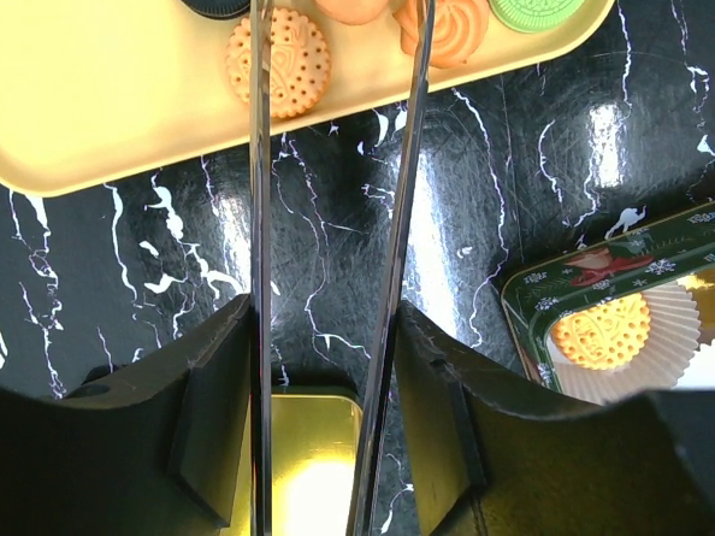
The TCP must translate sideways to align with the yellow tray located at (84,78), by 11.8 cm to the left.
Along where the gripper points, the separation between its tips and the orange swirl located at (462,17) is 12.6 cm.
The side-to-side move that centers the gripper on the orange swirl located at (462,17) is 5.8 cm to the right.
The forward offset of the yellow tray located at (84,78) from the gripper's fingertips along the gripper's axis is 12.6 cm.
